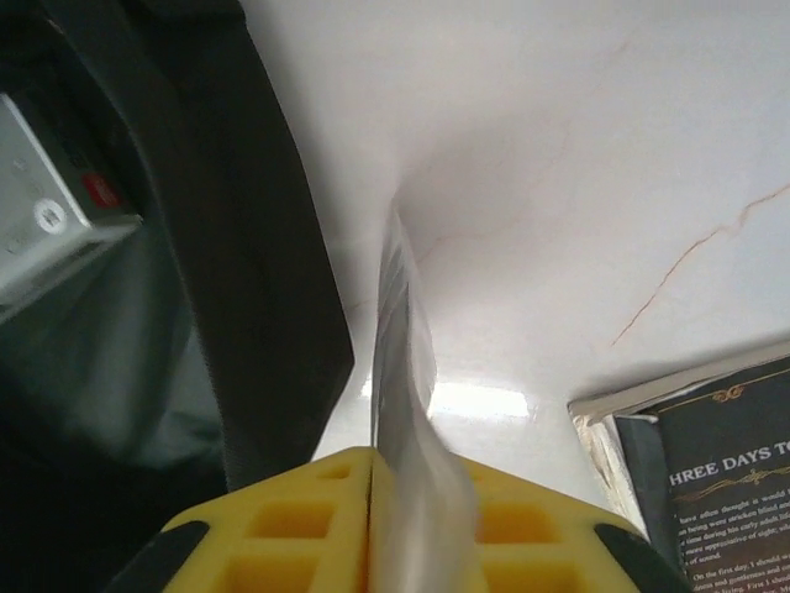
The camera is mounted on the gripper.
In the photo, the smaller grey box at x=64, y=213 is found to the left of the gripper.
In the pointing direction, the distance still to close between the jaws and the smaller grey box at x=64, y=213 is 5.2 in.
